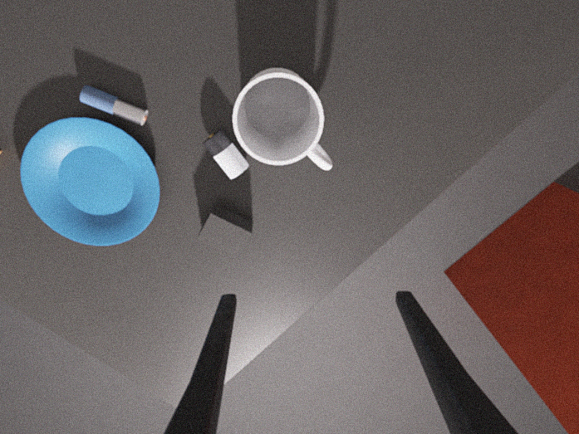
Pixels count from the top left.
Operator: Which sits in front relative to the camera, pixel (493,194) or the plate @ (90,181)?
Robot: The plate @ (90,181).
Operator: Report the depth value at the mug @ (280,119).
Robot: Around 45.0 cm.
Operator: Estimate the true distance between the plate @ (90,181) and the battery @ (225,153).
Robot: Around 16.5 cm.
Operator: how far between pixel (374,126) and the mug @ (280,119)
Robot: Around 10.7 cm.
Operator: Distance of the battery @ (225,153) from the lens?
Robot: Around 44.1 cm.
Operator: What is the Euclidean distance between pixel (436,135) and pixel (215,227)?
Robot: Around 27.7 cm.
